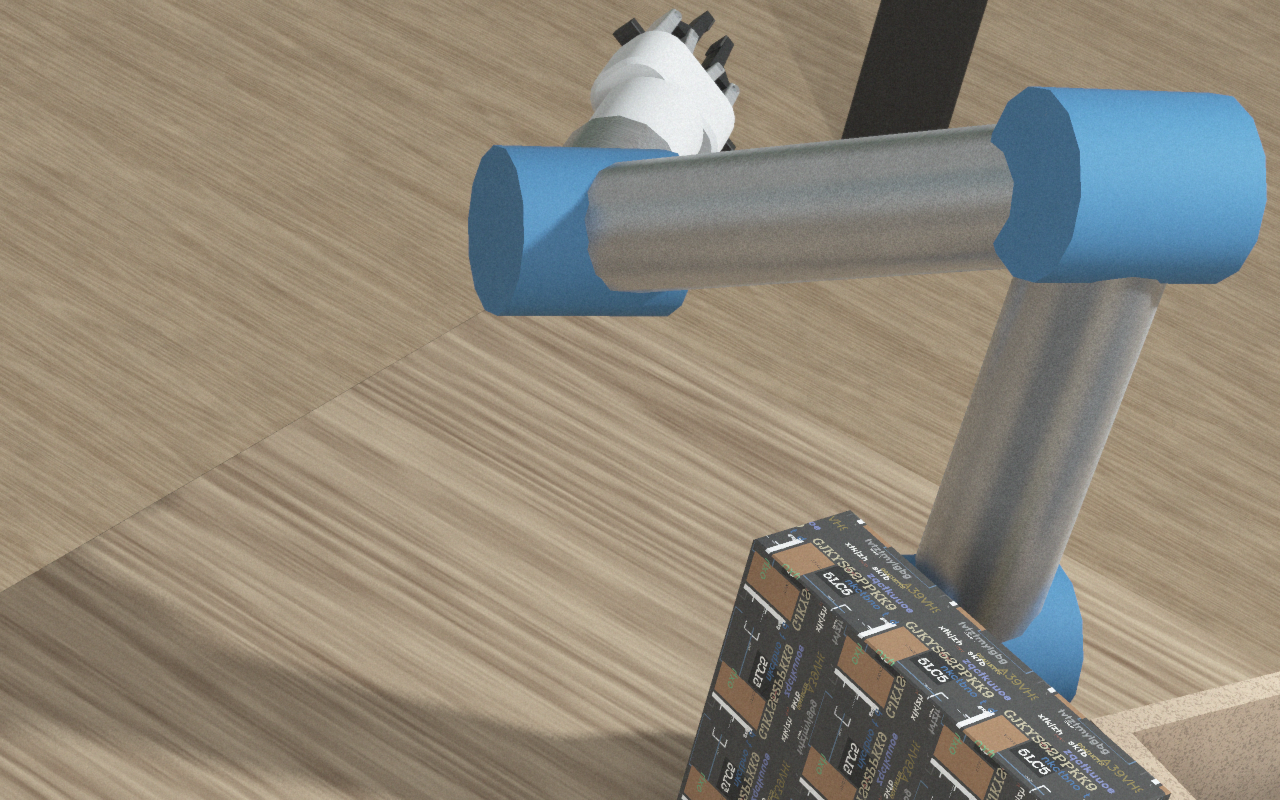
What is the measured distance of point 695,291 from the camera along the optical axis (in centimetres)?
371.8

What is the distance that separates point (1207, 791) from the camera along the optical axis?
1.442 m

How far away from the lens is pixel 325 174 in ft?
12.338

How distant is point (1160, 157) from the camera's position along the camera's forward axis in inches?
49.45

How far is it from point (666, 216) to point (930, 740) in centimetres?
34.4

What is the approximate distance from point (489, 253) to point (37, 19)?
2.591 meters

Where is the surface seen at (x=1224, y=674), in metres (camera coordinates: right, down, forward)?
(0.337, 0.158, 1.724)

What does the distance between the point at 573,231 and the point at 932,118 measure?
2627 millimetres

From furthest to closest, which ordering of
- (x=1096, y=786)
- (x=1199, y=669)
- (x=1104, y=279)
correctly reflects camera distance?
(x=1199, y=669)
(x=1104, y=279)
(x=1096, y=786)

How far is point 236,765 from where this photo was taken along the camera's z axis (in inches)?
58.25

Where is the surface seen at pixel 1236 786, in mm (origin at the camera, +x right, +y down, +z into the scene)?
(290, 188, 1454)

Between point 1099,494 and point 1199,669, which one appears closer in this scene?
point 1199,669

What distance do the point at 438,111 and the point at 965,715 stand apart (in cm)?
287.1

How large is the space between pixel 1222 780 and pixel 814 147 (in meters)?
0.366

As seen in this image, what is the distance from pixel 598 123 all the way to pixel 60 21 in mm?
2550

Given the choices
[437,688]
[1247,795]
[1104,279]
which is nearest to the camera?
[1104,279]

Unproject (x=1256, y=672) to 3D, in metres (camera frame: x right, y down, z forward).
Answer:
(0.357, 0.158, 1.733)

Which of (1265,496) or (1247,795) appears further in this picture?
(1265,496)

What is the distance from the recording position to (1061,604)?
1.420 meters

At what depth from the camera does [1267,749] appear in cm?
144.8

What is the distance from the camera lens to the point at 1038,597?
4.585 ft

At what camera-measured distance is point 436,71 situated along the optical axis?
4051 mm
